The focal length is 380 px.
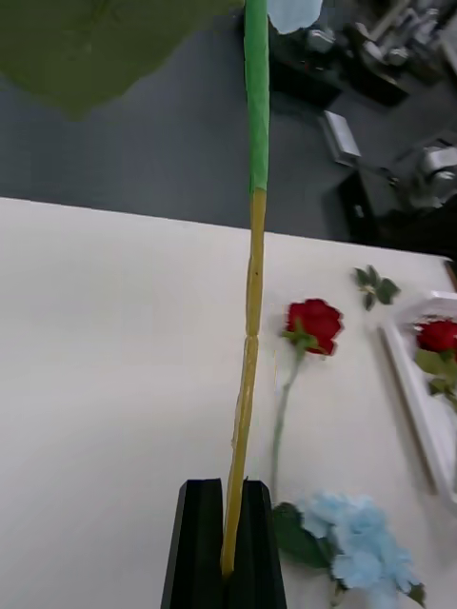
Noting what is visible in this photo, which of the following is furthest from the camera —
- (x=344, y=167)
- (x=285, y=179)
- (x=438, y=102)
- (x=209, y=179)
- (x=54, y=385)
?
(x=438, y=102)

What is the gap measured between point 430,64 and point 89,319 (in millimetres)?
5571

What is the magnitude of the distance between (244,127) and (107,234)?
1.943m

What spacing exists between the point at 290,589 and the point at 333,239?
78.43 inches

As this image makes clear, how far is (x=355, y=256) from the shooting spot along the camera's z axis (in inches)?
31.68

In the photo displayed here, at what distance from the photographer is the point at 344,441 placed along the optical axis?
573 millimetres

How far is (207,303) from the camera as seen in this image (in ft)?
1.767

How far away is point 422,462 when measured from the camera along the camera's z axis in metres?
0.650

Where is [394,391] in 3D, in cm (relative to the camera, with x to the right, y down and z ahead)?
(31.1, 16.1, 68.9)

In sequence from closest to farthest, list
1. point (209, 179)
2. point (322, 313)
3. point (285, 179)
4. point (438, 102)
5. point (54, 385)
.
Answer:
point (54, 385), point (322, 313), point (209, 179), point (285, 179), point (438, 102)

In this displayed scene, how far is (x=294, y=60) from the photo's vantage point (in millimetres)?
2399

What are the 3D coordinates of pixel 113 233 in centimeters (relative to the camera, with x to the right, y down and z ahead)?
(-15.2, -9.6, 50.2)

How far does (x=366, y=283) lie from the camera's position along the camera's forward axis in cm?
77.2

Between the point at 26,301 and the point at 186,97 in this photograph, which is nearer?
the point at 26,301

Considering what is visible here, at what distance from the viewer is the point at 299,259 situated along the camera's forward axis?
69.6 cm

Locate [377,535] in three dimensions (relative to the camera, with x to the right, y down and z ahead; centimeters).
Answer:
(16.9, 25.9, 41.4)

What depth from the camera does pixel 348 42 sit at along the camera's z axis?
319.7 centimetres

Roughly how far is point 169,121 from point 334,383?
1679 millimetres

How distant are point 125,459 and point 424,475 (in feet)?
1.736

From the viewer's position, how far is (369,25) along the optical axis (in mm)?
3543

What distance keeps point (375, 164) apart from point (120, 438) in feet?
9.857

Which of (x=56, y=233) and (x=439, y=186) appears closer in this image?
(x=56, y=233)

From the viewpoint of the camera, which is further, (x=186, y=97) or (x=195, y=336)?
(x=186, y=97)
